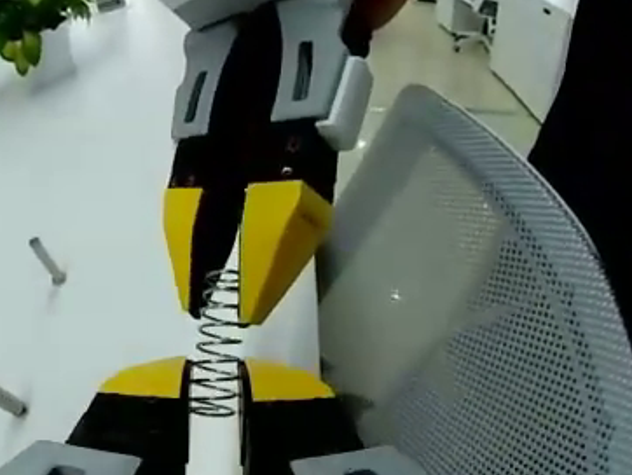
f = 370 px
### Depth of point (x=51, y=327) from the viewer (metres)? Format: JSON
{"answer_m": 0.258}

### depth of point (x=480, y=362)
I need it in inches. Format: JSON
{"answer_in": 8.1}

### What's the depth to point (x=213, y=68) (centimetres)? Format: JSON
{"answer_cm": 14.0}

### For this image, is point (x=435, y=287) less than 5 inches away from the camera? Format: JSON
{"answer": false}

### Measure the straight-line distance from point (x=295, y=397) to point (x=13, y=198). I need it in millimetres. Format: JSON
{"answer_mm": 476}

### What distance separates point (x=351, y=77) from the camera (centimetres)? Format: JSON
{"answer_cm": 11.5}

